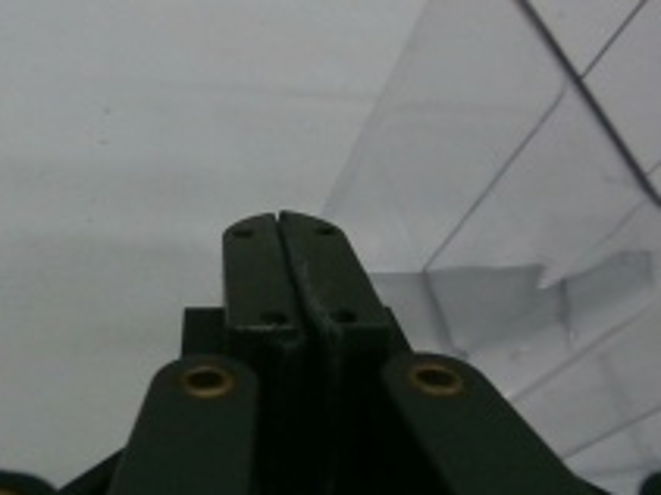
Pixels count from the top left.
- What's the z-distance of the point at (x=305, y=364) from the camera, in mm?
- 76 millimetres
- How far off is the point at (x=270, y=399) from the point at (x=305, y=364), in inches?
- 0.2 inches
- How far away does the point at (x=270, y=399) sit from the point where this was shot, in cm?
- 7.5 centimetres
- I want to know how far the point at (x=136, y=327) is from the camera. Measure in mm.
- 155 millimetres
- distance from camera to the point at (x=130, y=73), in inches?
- 8.0 inches
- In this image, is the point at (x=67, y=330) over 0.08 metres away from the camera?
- Yes
